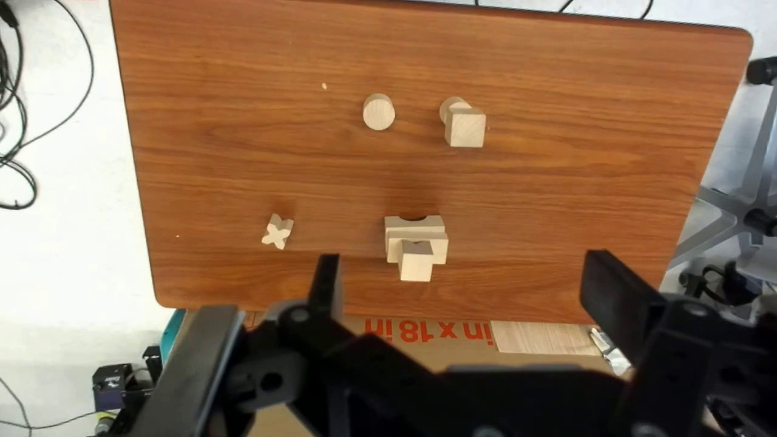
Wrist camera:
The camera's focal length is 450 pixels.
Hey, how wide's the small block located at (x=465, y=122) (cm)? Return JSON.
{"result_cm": 3.4}
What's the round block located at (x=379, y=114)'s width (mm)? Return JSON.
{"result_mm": 29}
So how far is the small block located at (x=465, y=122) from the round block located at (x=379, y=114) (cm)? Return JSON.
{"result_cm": 8.0}
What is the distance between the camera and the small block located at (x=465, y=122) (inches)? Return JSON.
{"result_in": 15.1}
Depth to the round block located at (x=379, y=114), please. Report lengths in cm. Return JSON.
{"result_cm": 41.0}
